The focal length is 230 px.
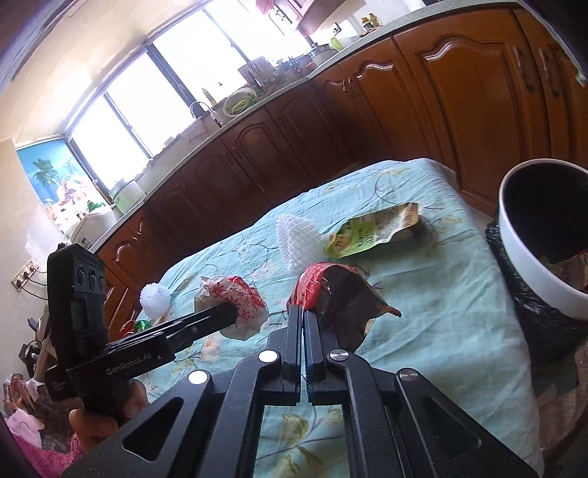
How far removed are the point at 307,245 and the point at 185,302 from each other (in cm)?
32.5

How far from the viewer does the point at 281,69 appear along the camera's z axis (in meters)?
1.381

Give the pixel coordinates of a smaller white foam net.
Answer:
(155, 296)

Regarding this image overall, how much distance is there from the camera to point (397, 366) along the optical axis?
0.148 metres

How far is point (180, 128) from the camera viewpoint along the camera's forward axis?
1.687 metres

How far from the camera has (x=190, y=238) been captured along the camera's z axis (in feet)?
5.100

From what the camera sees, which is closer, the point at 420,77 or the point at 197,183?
the point at 420,77

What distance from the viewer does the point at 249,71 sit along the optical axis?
52.47 inches

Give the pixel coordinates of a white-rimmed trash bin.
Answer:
[529,265]

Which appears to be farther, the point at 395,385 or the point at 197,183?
the point at 197,183

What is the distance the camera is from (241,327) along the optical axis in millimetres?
189

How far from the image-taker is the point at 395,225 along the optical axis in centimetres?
21.9

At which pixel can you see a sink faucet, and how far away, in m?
(214, 115), 1.498 m

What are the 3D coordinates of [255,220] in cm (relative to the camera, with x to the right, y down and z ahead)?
(-31.0, -23.4, 161.0)

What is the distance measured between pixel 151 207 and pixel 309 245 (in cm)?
156.2

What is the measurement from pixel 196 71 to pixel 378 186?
2220mm

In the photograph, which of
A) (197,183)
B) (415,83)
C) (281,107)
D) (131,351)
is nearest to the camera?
(131,351)

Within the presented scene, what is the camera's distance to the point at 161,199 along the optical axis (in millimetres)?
1360

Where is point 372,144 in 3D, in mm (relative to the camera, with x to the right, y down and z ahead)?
(427, -622, 1156)

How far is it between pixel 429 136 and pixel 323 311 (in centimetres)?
88.3
